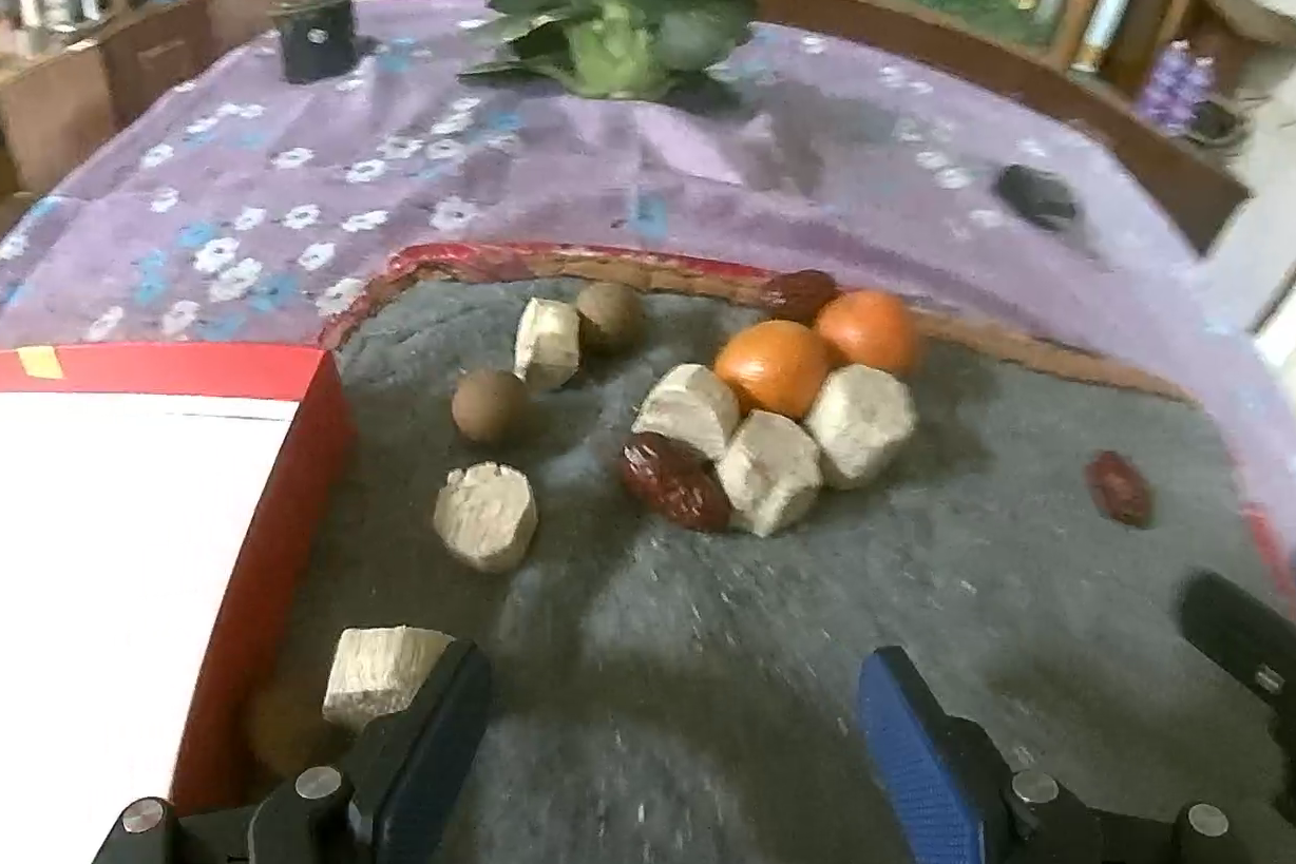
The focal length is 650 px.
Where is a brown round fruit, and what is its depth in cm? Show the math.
Position in the image: (490, 402)
Opposite edges: (451, 406), (528, 406)
Span in pixels = 528 - 451 = 77 px
Real span ≈ 2.0 cm
Distance = focal length * real span / span in pixels = 650 * 2.0 / 77 = 16.9 cm
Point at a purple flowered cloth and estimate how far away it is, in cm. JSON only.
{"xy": [249, 203], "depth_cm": 24.2}
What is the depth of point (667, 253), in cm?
24.3
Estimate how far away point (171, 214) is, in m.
0.231
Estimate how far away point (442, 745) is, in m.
0.089
